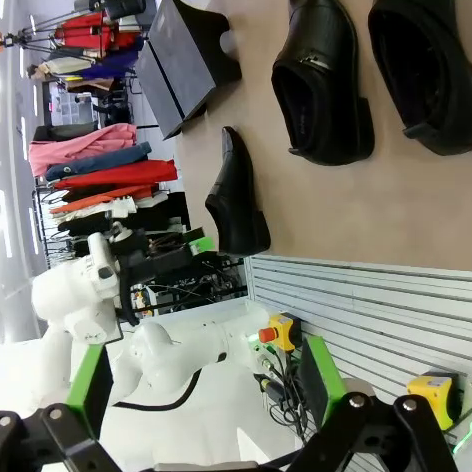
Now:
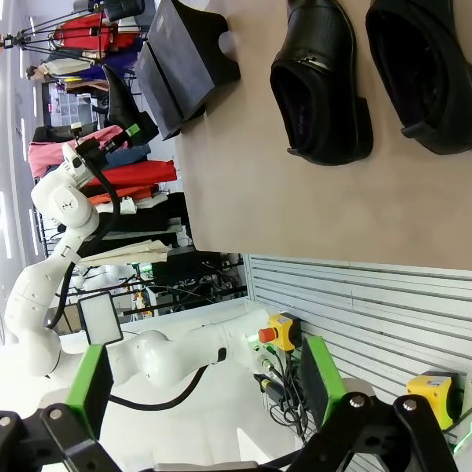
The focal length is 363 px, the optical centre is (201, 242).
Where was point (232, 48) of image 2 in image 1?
[233, 47]
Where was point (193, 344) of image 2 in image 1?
[193, 344]
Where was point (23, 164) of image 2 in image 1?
[23, 163]
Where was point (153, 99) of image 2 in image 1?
[154, 98]
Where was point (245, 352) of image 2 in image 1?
[245, 352]
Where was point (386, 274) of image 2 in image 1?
[385, 274]
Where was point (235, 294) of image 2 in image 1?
[235, 294]
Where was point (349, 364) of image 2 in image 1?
[349, 364]
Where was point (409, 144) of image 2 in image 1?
[411, 144]
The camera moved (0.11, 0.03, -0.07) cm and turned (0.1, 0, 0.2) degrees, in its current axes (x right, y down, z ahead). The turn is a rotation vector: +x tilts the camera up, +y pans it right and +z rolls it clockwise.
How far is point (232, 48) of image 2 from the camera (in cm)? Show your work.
In image 1: (233, 47)
Lens distortion: too large to triangulate
Depth by eye ~ 67.2 cm
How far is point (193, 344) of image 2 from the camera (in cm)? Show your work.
In image 1: (193, 344)
Lens distortion: small
With the camera's turn undone = (193, 344) rotated by (-0.1, 0, -0.2) degrees = (193, 345)
Parallax in y = 345 - 344 = 1 px, too small to triangulate
Depth by eye ~ 96.5 cm
